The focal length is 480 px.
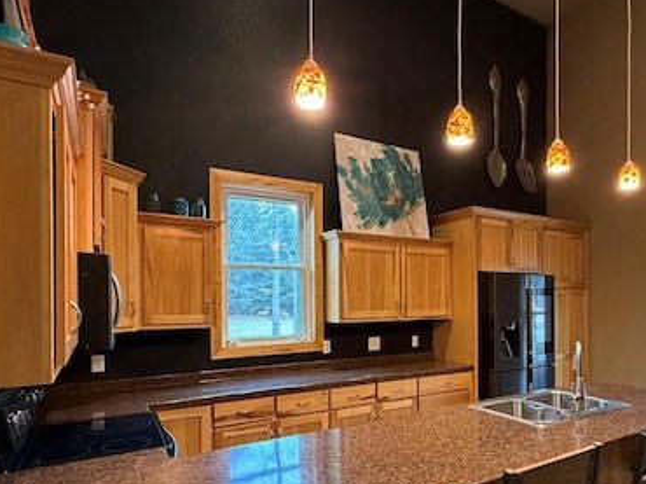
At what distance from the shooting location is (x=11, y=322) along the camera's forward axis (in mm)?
1308

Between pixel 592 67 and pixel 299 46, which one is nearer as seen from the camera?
pixel 299 46

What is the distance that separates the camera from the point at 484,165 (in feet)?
17.2

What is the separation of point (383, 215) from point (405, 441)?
2.77 metres

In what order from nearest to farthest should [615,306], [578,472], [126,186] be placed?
[578,472]
[126,186]
[615,306]

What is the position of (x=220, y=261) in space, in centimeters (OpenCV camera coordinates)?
(-73, 17, 380)

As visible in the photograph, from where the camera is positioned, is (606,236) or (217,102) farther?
(606,236)

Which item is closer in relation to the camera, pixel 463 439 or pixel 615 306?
pixel 463 439

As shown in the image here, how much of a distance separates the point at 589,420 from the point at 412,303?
2293 mm

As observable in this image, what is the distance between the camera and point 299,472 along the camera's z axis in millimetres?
1617

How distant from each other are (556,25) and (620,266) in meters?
2.90

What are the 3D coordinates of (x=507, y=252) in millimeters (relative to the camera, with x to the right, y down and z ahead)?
(1787, 103, 4456)

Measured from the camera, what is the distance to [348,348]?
424 centimetres

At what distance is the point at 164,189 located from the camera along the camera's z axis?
12.3 feet

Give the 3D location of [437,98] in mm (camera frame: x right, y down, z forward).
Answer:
(1209, -1445, 5037)

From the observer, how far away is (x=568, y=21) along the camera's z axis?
559cm

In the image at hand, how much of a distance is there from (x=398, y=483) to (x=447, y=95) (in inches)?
175

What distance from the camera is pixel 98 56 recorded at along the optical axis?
370 centimetres

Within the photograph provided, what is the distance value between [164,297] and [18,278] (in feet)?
6.99

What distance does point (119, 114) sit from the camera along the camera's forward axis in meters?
3.72

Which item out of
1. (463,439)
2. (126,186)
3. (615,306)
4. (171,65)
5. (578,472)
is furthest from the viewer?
(615,306)

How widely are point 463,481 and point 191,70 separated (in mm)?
3527

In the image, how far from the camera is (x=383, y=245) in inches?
164
